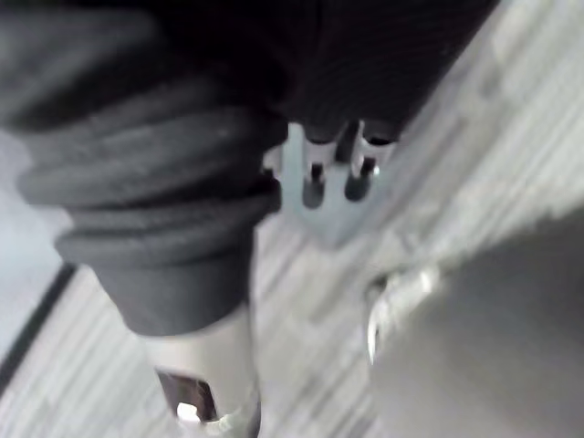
### How far apart are the surface at (276, 329) and the surface at (119, 328) in real space, point to point?
42.5cm

### in the picture how much farther away the surface at (357, 300) is than the surface at (406, 112)
49.1cm

### Quick one: depth of the surface at (119, 328)?
71.6cm

### How far back from the lens is the surface at (276, 329)?
60.3cm

### What depth would a depth sensor at the camera report for the surface at (319, 423)?
54.5cm

### Which lies at a shorter distance from the camera: the surface at (542, 353) or the surface at (471, 240)?
The surface at (542, 353)

